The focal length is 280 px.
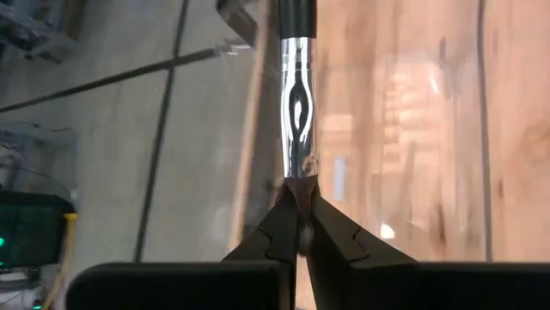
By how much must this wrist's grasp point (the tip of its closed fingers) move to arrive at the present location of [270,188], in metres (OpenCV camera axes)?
(-0.016, 0.010, 0.159)

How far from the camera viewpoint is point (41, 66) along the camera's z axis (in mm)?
3209

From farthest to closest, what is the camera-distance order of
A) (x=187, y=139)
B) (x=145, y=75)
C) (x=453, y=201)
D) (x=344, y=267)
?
1. (x=145, y=75)
2. (x=187, y=139)
3. (x=453, y=201)
4. (x=344, y=267)

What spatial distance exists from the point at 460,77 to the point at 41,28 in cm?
338.5

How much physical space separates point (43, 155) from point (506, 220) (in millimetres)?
3379

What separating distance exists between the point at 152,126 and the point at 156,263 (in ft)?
6.742

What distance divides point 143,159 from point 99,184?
0.521 meters

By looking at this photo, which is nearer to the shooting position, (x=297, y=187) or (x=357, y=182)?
(x=297, y=187)

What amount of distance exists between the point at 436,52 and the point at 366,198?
0.132m

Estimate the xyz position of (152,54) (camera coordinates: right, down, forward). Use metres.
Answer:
(-0.946, -0.787, 2.108)

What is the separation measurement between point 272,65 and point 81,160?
8.446 feet

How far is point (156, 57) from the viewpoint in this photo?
206.4cm

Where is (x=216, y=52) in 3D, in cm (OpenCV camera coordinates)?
(-36.7, -64.6, 170.7)

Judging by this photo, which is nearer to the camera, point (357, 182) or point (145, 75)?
point (357, 182)

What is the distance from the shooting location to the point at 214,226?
1.422m

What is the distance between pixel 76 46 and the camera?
289.6 cm

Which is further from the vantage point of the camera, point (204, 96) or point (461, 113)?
point (204, 96)

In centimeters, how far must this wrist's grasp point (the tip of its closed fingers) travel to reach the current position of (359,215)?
13.2

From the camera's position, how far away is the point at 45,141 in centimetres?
262.4

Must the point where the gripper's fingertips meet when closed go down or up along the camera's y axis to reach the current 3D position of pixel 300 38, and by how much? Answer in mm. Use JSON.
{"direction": "up", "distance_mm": 58}

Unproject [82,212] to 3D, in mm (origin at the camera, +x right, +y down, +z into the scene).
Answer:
(-1485, 411, 2104)

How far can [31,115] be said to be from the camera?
2.996m

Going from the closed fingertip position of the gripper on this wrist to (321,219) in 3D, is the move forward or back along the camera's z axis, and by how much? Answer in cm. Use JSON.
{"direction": "back", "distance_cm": 2.8}

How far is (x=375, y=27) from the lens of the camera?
25.5cm

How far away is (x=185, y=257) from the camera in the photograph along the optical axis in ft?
4.855

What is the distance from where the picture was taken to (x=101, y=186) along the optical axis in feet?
6.734

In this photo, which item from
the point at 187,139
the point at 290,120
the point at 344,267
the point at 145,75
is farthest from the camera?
the point at 145,75
